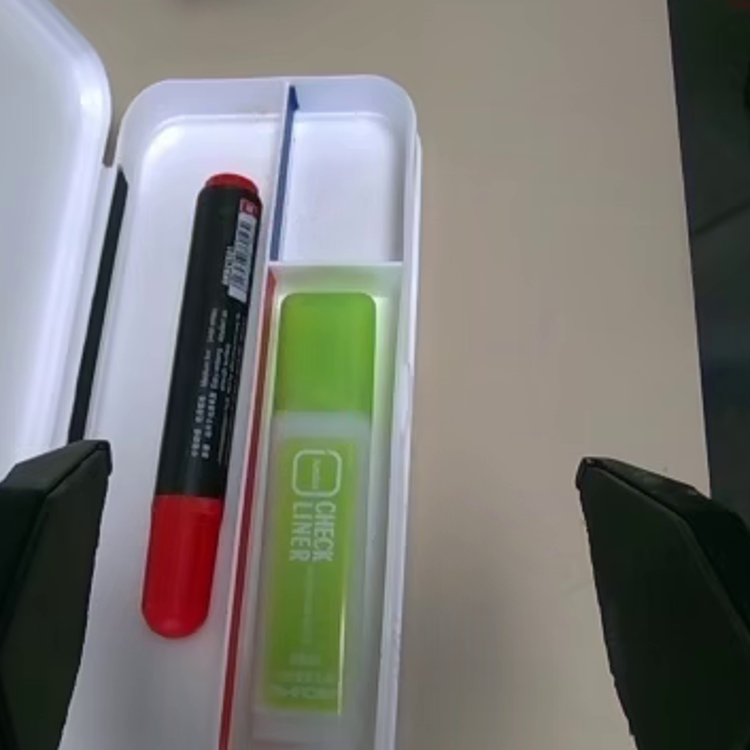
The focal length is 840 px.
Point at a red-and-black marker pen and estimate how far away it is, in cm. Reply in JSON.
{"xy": [198, 408], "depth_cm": 20.9}
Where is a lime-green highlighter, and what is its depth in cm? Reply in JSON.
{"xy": [313, 515], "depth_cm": 19.9}
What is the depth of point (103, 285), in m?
0.233
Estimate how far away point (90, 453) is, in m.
0.116
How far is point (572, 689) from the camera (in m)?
0.191
